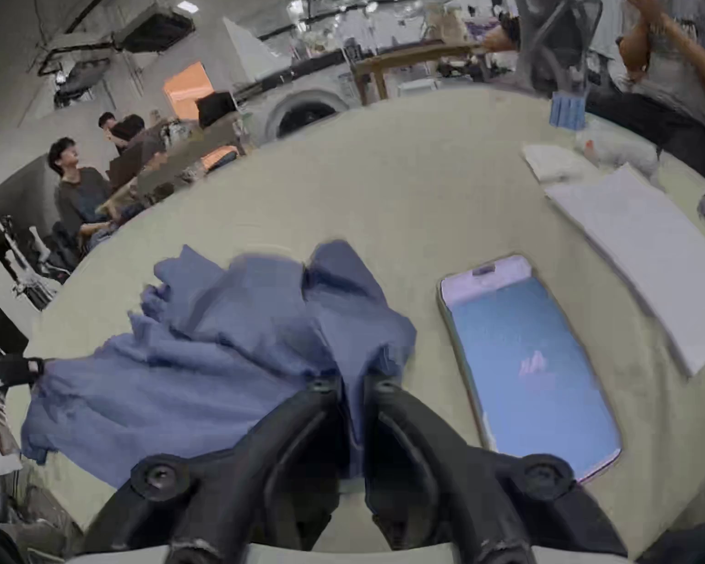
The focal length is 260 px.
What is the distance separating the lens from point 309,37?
904 millimetres

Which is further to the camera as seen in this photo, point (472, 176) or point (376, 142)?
point (376, 142)

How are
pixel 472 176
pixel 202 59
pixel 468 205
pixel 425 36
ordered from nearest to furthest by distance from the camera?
pixel 468 205
pixel 472 176
pixel 425 36
pixel 202 59

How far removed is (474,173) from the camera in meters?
0.27

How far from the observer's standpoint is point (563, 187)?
19.5cm

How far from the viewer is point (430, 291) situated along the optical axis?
0.588 ft

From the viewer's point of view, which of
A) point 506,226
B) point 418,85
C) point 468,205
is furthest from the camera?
point 418,85

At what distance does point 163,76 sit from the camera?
3491 mm

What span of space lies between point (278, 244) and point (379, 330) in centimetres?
19.6

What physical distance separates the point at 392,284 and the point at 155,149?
5.750 ft

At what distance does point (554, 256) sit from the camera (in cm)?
15.7

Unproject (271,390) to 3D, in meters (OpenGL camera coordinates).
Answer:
(-0.044, -0.060, -0.132)

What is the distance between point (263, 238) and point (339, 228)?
10.6cm

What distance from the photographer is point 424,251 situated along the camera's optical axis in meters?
0.21

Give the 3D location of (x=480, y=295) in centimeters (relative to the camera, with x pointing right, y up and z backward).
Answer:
(8.5, -1.0, -16.0)

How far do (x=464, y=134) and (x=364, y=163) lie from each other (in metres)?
0.18

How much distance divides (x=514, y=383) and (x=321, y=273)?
0.435ft

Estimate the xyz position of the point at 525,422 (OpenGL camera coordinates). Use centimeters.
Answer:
(8.6, -7.3, -10.1)

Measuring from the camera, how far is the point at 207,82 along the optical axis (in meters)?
4.00

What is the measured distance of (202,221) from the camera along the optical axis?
46.1 cm

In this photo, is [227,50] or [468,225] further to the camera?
[227,50]

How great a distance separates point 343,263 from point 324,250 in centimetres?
1.9

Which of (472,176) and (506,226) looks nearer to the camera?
(506,226)
